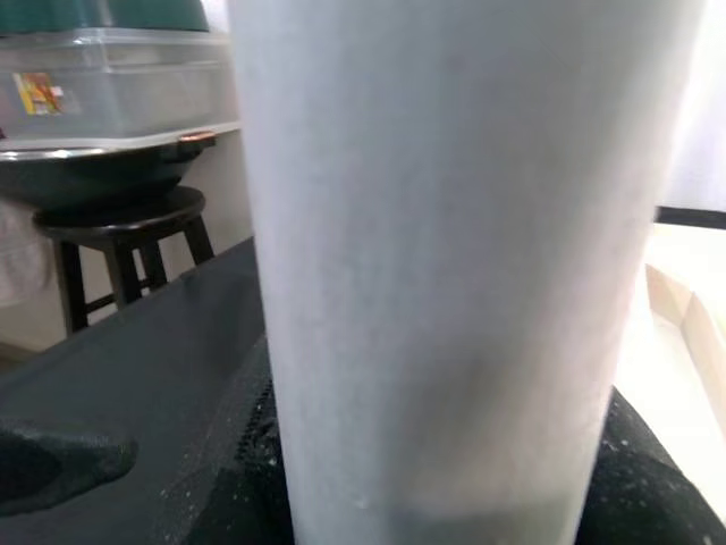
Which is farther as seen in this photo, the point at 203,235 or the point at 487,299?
the point at 203,235

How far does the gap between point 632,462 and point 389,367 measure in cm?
3.6

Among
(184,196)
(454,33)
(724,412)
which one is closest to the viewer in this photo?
(454,33)

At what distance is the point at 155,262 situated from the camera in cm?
85.6

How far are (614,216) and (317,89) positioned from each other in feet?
0.11

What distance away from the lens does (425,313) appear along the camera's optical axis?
0.162ft

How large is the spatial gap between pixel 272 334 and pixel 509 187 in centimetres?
3.4

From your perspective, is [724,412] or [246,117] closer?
[246,117]

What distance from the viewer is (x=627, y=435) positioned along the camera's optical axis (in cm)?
6.2

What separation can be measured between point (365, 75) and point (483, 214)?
1.7 centimetres

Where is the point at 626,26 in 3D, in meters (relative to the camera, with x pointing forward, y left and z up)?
(0.039, -0.023, 0.021)

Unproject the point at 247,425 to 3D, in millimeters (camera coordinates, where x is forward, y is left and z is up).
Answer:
(64, 16, -22)

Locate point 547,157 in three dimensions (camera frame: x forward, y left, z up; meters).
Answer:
(0.043, -0.017, 0.010)

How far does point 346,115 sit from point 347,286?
0.059 ft

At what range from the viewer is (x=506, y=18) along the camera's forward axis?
3.8 cm

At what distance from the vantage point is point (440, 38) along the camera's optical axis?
38 millimetres

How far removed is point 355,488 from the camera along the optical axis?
5.7cm

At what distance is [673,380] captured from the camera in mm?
235

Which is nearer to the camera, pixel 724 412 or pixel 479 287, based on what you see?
pixel 479 287

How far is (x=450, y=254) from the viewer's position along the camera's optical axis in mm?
46

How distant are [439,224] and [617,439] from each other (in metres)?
0.04

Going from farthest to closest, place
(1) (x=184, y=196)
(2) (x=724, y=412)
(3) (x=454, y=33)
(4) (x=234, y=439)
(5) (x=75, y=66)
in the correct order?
(1) (x=184, y=196) → (5) (x=75, y=66) → (2) (x=724, y=412) → (4) (x=234, y=439) → (3) (x=454, y=33)

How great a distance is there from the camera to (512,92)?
40 mm
